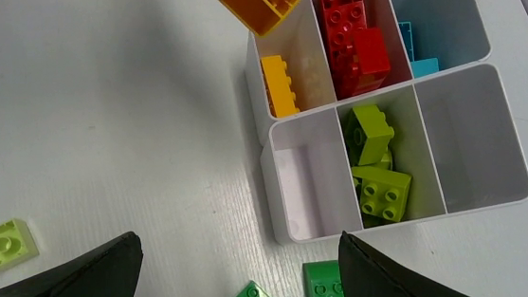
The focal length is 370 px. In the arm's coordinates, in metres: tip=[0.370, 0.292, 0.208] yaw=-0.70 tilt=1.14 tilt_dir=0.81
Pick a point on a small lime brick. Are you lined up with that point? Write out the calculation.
Small lime brick: pixel (7, 245)
Going straight down, the gripper lands at: (221, 270)
Gap right in the picture ≈ -0.179 m
Gap up in the picture ≈ 0.017 m
Picture right, in the arm's axes = (cos(yaw), sin(yaw)) = (cos(-0.70), sin(-0.70)) = (0.765, -0.644)
Picture up, in the arm's axes = (-sin(yaw), cos(yaw)) = (0.644, 0.765)
Move = gap right * picture right + gap up * picture up = -0.179 * (0.765, -0.644) + 0.017 * (0.644, 0.765) = (-0.126, 0.128) m
Target = tip + move = (0.370, 0.292) + (-0.126, 0.128) = (0.244, 0.420) m
Distance to move = sqrt((-0.126)^2 + 0.128^2) = 0.180 m
Lined up (within 0.02 m)? 0.180 >= 0.02, so no
